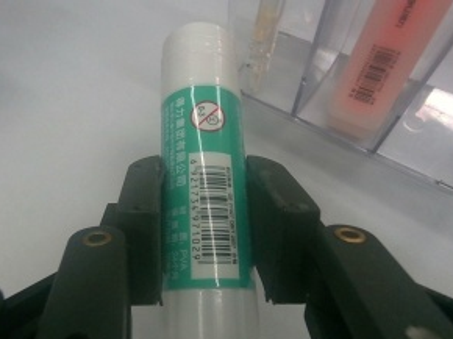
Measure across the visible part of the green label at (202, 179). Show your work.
Physical size: about 5.8 cm
Edges: (196, 86), (209, 287)
Size in pixels = sqrt((209 - 196)^2 + (287 - 86)^2) = 201 px
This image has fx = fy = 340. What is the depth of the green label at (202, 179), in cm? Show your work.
Distance from the camera = focal length * physical size / size in pixels = 340 * 5.8 / 201 = 9.8 cm
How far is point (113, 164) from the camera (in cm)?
16.8
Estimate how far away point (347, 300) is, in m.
0.059
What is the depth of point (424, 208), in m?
0.146
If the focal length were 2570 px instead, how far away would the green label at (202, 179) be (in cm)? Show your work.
Distance from the camera = focal length * physical size / size in pixels = 2570 * 5.8 / 201 = 74.2 cm
